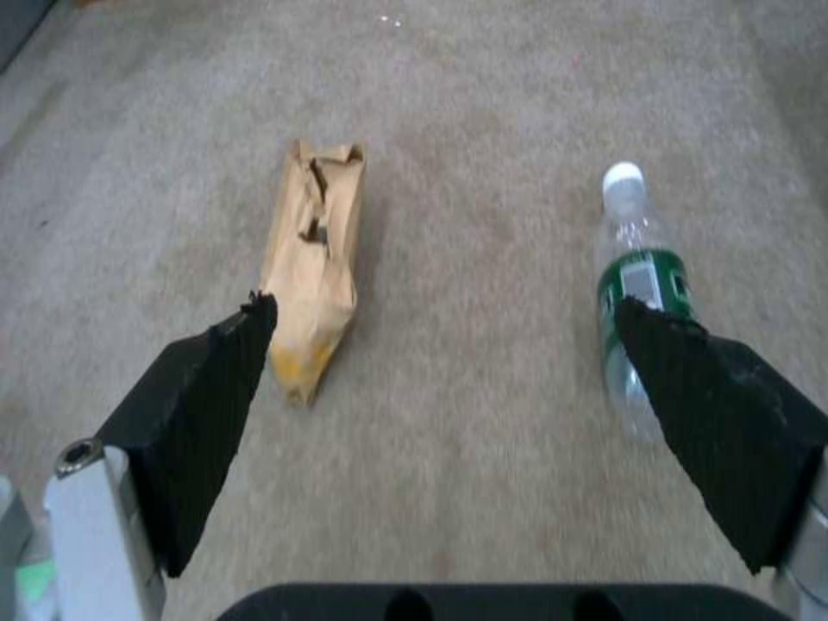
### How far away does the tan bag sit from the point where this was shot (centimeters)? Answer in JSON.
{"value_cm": 34.4}

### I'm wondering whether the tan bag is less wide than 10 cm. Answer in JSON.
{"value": true}

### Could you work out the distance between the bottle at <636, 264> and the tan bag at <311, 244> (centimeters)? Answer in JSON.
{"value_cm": 24.2}

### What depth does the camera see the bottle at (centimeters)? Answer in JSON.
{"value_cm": 27.5}

